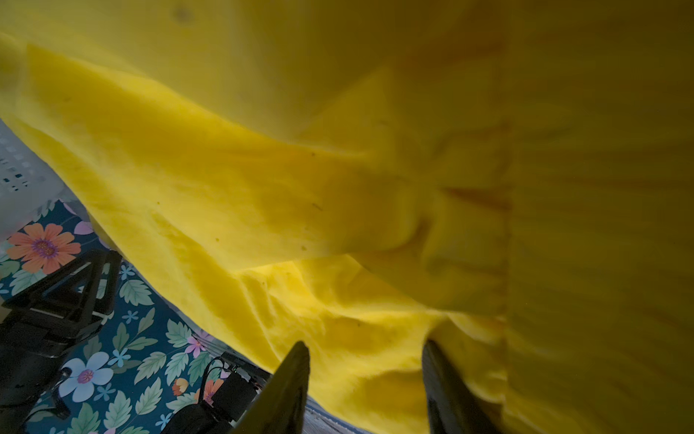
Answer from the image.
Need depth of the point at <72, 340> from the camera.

Approx. 30cm.

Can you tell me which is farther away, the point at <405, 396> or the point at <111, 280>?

The point at <111, 280>.

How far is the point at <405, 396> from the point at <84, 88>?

Approx. 17cm.

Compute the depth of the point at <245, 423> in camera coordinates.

Approx. 7cm.

